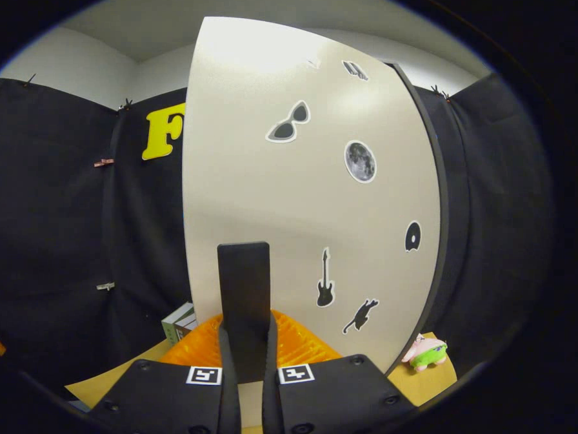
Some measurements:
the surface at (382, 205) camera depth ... 17.2 centimeters
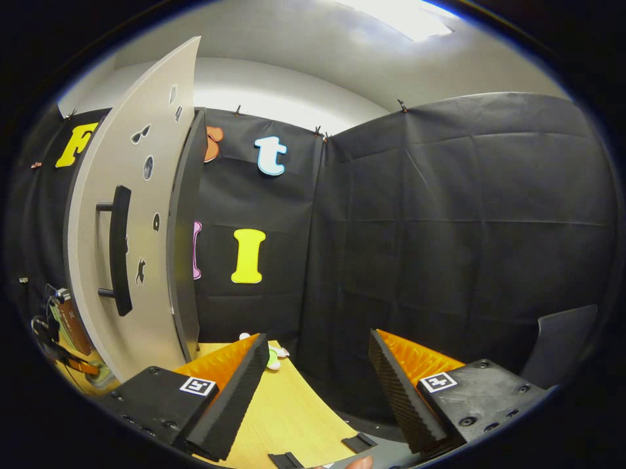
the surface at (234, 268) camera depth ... 99.3 centimeters
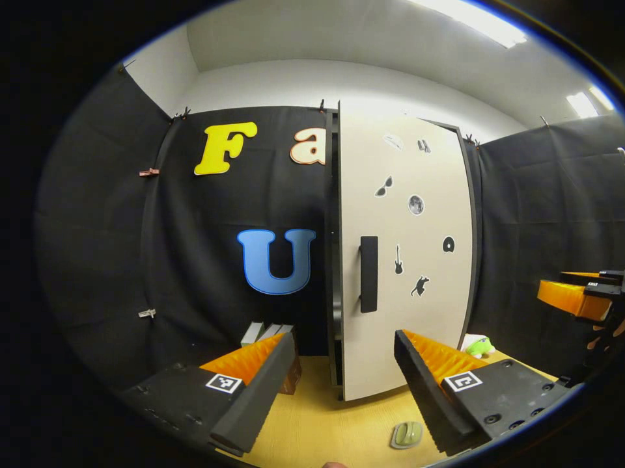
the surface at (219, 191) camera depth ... 82.0 centimeters
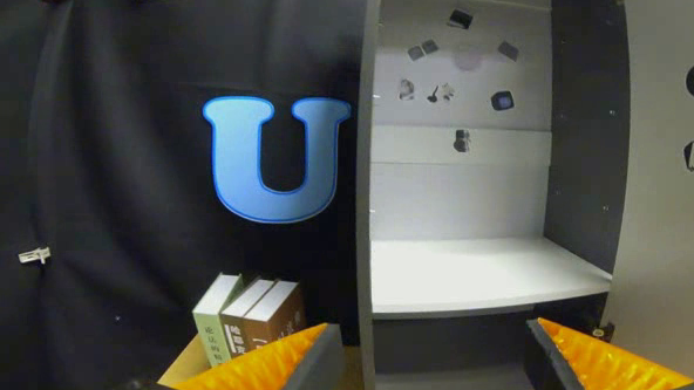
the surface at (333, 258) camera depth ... 84.2 centimeters
